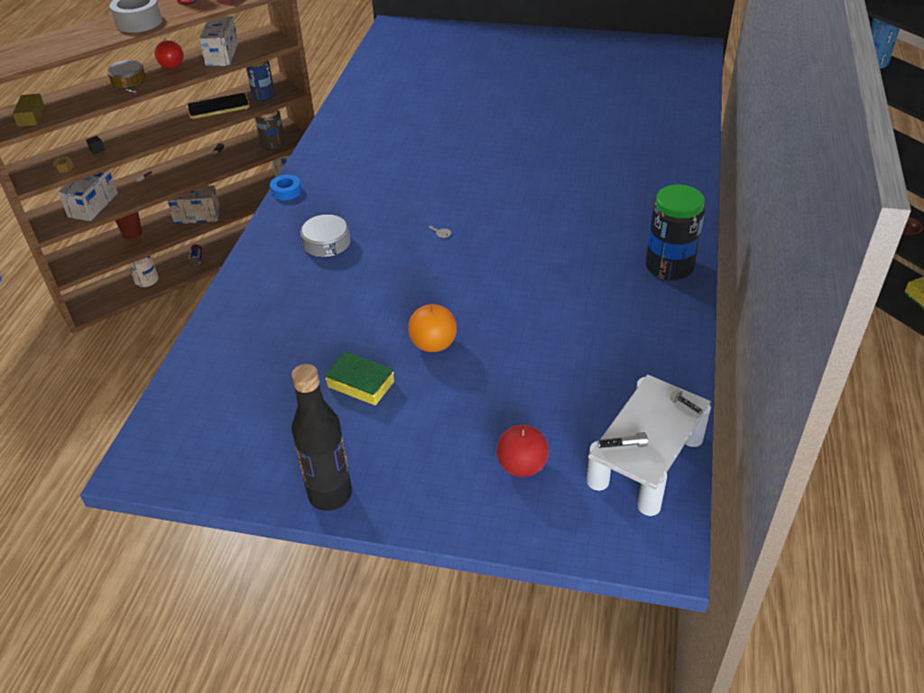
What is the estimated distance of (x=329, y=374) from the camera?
1363 mm

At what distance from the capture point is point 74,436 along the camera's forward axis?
221.1 centimetres

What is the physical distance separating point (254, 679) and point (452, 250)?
89.9cm

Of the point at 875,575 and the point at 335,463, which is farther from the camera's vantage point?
the point at 875,575

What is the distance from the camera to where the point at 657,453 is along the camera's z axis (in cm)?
118.9

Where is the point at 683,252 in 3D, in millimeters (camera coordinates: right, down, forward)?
(357, -152, 1488)

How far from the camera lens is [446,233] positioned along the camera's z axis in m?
1.640

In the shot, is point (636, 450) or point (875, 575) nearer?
point (636, 450)

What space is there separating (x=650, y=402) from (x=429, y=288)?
1.500 ft

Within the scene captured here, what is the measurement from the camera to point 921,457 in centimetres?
209.1

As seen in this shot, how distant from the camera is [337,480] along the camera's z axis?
118.8cm

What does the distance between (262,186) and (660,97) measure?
4.023 feet

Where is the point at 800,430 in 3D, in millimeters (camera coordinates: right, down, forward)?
(323, 80, 880)

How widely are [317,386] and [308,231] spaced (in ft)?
1.898

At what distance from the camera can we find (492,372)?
1396 mm

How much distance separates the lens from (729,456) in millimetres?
1371

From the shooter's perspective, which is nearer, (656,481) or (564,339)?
(656,481)

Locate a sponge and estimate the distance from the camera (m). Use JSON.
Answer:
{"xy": [360, 377], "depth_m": 1.357}
